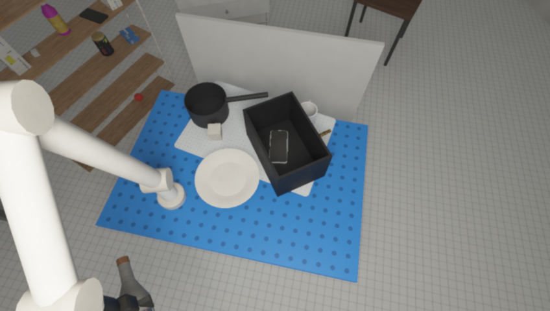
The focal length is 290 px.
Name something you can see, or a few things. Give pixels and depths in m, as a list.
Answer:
- cube (215, 131): 1.127 m
- phone (278, 146): 1.141 m
- plate (227, 177): 1.088 m
- pot (211, 102): 1.247 m

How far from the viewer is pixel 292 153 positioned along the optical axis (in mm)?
1138

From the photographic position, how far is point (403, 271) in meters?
1.645

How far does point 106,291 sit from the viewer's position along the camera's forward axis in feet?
5.221

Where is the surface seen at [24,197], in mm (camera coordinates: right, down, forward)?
(-329, 56, 377)

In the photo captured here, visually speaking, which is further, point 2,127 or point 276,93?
point 276,93

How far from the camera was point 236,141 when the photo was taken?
45.84 inches

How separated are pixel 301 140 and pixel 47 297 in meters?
0.913

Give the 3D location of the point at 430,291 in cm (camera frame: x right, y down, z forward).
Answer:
(87.0, 75.7, 159.8)

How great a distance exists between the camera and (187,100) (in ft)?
3.840

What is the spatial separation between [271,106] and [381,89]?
1481mm

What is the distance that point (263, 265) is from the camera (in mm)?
1657

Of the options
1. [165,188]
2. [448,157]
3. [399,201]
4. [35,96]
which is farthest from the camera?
[448,157]

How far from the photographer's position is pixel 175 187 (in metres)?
1.020

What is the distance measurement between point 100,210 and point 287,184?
1417 millimetres

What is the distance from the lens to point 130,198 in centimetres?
105.5

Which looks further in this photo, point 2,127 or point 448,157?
point 448,157

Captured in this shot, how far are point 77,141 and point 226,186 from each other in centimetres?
62.1
